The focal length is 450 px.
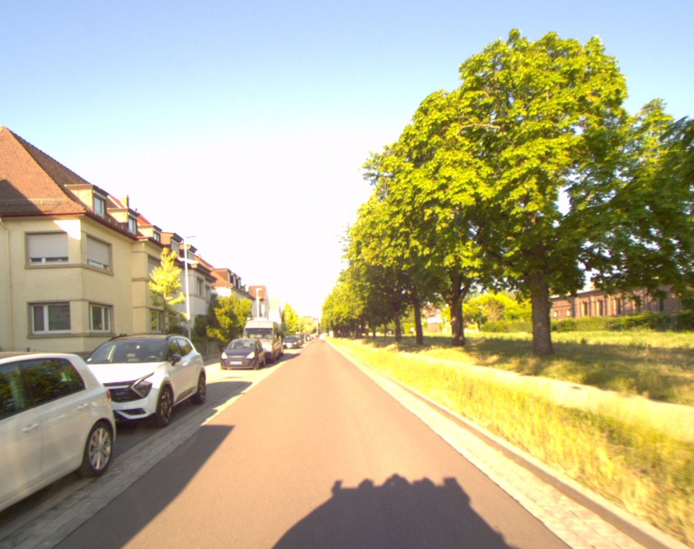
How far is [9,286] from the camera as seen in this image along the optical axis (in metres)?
18.4

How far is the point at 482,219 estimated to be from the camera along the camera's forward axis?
1957 cm

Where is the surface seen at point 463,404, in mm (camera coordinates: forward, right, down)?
(8328, 2148, 2432)

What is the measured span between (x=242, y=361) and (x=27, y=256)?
10239 mm

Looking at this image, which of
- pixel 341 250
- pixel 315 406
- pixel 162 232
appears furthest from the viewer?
pixel 341 250

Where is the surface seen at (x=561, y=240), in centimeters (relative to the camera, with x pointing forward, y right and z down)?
(1340, 596, -87)

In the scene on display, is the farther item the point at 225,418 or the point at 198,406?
the point at 198,406

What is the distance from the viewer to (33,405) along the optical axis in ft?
12.9

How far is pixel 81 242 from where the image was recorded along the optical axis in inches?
752

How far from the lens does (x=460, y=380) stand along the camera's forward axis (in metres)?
9.71

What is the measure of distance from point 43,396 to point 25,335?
1780cm

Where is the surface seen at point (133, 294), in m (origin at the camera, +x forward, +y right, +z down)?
(23.96, -11.77, 1.08)

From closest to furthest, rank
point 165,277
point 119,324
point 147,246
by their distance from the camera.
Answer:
point 119,324, point 147,246, point 165,277

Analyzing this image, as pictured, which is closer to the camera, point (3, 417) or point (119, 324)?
point (3, 417)

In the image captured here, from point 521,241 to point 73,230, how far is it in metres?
17.7

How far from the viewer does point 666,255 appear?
15.0m

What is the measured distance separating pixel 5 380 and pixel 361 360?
2129cm

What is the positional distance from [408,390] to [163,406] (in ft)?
20.6

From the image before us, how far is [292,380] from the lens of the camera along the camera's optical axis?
1588 centimetres

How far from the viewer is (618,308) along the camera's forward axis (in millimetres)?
72683

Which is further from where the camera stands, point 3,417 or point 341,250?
point 341,250

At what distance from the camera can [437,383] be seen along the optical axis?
35.9ft

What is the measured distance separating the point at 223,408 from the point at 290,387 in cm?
367
